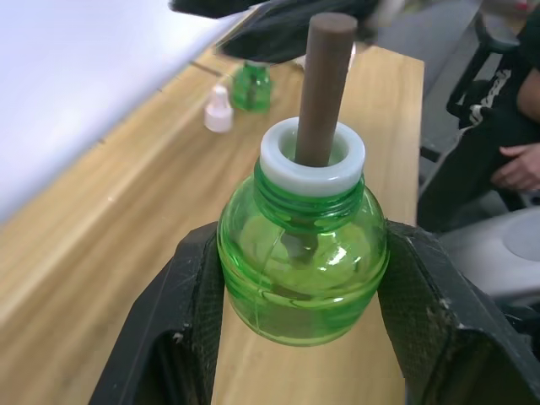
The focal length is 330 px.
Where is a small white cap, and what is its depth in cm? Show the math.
Position in the image: (218, 114)
Endpoints: (218, 83), (218, 132)
Apparent span = 132 − 83 = 49 px
True span ≈ 4.6 cm
Depth = focal length × true span ÷ apparent span = 330 × 4.6 ÷ 49 = 31.0 cm
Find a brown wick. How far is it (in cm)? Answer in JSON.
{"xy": [326, 85], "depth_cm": 5.9}
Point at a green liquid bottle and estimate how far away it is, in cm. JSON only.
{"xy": [302, 261], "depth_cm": 7.2}
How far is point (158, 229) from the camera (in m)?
0.252
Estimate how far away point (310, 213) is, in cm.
6.7
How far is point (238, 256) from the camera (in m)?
0.076
